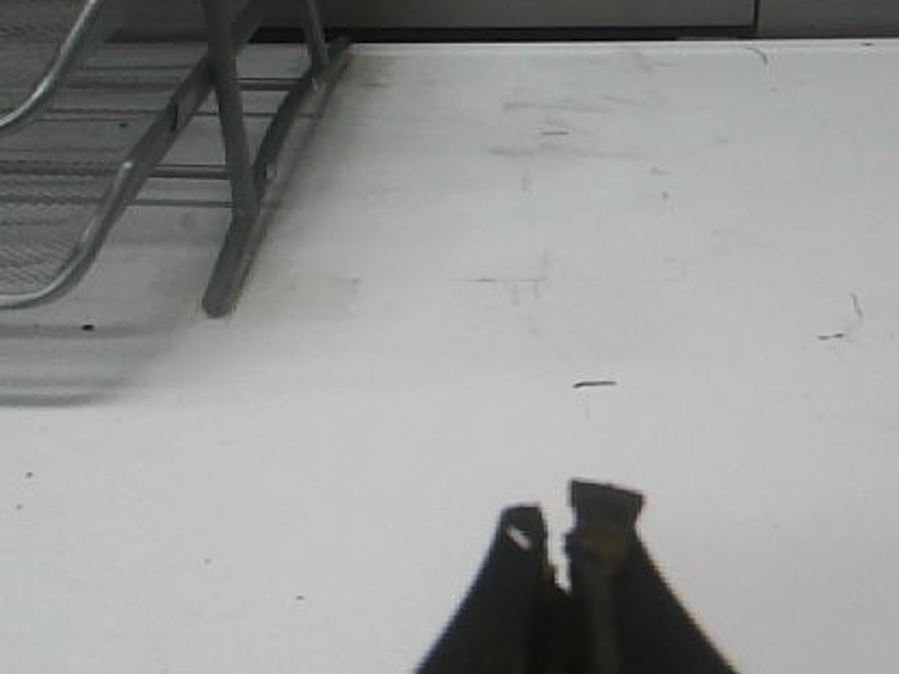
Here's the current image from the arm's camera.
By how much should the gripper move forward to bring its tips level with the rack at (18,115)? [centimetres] About 23.4 cm.
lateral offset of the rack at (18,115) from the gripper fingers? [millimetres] 170 mm left.
